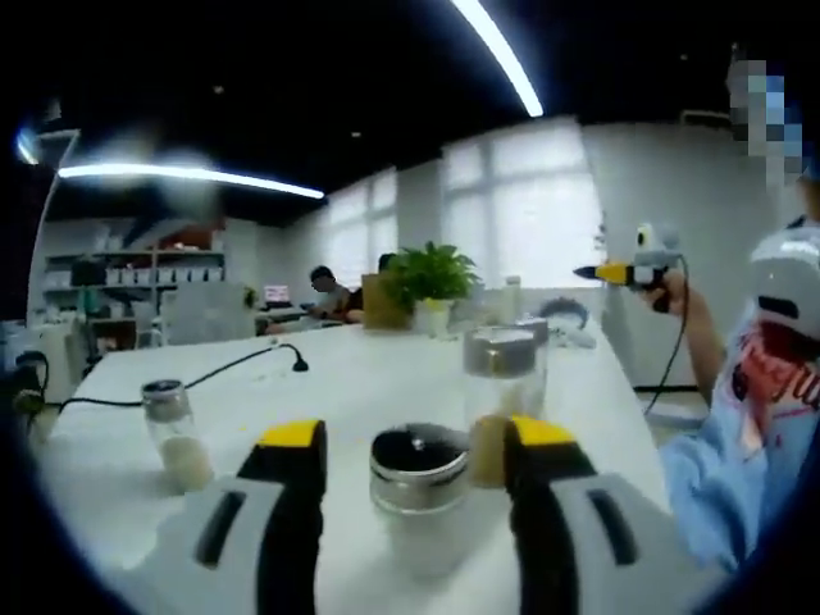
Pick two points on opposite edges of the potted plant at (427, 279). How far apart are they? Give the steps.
Physical size ≈ 28.7 cm
Edge pixels: (399, 255), (453, 300)
Size in the image = √((453 - 399)² + (300 - 255)²) = 70 px
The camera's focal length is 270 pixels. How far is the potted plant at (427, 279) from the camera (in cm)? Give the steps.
Distance = focal length · physical size / size in the image = 270 · 28.7 / 70 = 110.7 cm
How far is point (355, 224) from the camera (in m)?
3.84
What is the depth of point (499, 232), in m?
2.52
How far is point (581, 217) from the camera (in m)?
2.01
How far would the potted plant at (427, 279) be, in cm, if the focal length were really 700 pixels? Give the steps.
Distance = focal length · physical size / size in the image = 700 · 28.7 / 70 = 287.0 cm
